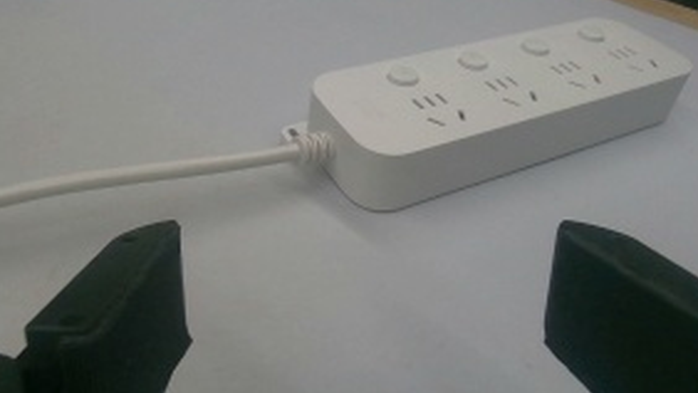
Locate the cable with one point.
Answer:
[68,186]

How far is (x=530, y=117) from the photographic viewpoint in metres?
0.24

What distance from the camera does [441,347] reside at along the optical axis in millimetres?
185

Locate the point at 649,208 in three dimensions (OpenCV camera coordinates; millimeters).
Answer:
(136, 6, 254)

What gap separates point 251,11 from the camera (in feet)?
1.19

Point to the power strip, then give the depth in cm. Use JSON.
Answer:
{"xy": [501, 109], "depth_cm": 24.3}

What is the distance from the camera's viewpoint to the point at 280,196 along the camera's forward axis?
0.23 metres

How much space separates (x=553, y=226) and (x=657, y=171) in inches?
3.09

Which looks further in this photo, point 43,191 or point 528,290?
point 528,290

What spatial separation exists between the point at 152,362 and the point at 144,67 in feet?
0.83

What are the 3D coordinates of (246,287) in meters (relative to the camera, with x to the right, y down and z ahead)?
(-0.038, 0.034, 0.193)

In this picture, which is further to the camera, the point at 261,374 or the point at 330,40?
the point at 330,40

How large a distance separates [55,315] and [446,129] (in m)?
0.18

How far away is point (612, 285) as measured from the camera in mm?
86

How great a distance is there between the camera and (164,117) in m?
0.27

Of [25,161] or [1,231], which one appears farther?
[25,161]

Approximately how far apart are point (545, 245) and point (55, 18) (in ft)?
1.03

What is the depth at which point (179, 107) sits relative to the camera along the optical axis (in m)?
0.27

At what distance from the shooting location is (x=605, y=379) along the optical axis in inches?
3.46
